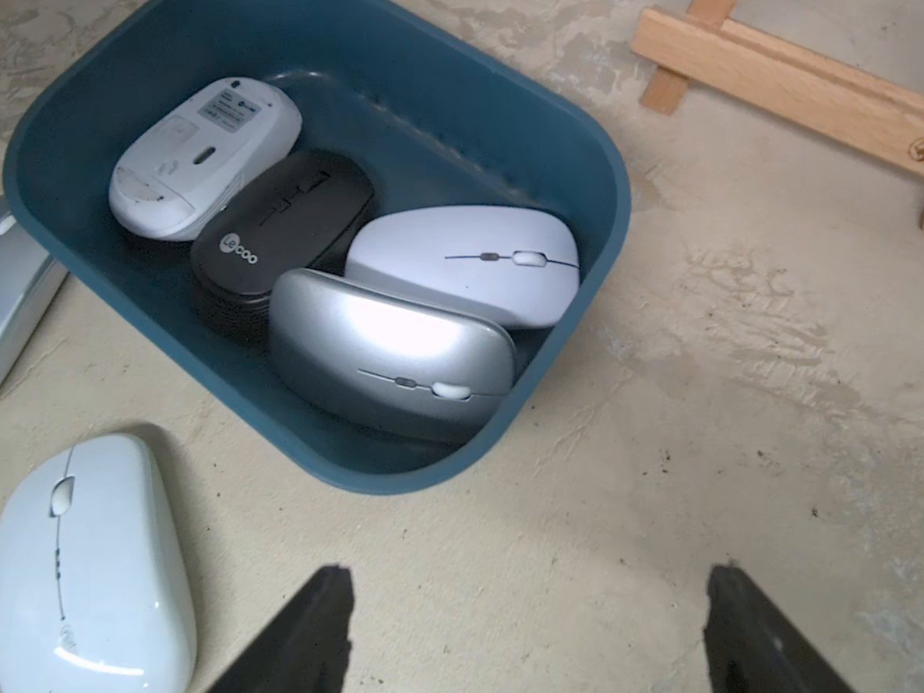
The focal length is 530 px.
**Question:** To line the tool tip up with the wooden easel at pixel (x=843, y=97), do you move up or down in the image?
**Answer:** up

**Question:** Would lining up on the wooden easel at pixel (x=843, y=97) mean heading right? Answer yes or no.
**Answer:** yes

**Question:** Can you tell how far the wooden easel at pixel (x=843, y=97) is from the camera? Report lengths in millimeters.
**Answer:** 229

